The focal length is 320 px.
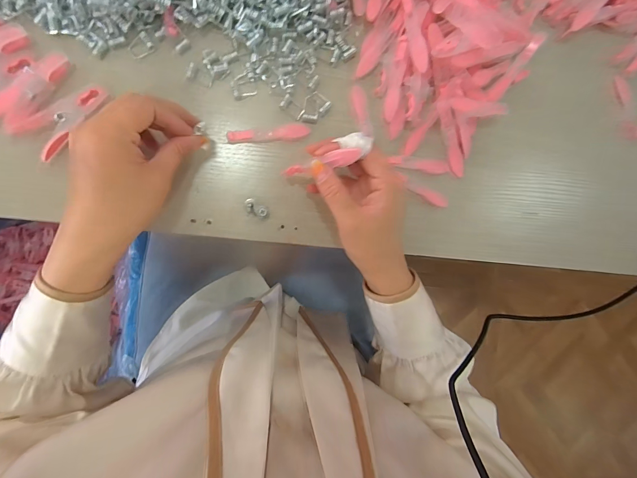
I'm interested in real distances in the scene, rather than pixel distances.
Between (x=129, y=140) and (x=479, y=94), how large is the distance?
0.319 m

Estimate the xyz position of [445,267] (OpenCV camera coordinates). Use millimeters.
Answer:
(432, 97, 1101)

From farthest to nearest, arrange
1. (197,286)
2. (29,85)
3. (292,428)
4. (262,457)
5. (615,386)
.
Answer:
(615,386), (197,286), (29,85), (292,428), (262,457)

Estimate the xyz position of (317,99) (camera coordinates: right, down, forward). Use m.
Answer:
(-0.001, -0.135, 0.314)

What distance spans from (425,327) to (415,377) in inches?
2.21

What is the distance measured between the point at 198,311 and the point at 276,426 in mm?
266

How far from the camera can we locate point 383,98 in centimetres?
32.2

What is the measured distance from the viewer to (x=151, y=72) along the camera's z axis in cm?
29.3

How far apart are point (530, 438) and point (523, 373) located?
0.816 ft

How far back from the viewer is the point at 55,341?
25.1 centimetres

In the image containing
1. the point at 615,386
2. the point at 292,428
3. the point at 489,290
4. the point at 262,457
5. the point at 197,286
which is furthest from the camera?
the point at 615,386

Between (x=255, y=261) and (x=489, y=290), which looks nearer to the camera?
(x=255, y=261)

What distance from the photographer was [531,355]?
1157 mm

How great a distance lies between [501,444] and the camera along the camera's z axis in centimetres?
29.1

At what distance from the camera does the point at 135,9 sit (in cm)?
27.2

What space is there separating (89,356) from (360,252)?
256 mm

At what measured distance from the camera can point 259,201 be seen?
0.312m

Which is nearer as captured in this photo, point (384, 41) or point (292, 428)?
point (292, 428)

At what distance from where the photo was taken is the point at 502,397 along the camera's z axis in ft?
3.784

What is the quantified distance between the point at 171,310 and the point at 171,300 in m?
0.014

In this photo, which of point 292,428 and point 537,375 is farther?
point 537,375

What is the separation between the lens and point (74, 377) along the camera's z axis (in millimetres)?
279

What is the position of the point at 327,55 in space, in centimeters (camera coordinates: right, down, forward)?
(0.9, -18.0, 31.6)
